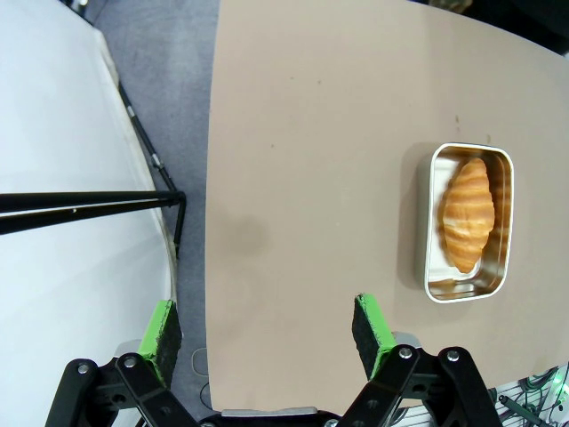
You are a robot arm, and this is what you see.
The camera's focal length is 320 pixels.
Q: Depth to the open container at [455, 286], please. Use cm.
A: approximately 36.3 cm
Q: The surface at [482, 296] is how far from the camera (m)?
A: approximately 0.325 m
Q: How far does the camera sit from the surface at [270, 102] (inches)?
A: approximately 14.5 in
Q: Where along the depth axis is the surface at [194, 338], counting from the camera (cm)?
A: approximately 130.3 cm
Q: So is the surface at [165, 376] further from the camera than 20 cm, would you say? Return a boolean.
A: false
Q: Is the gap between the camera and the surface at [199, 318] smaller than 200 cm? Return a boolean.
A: true
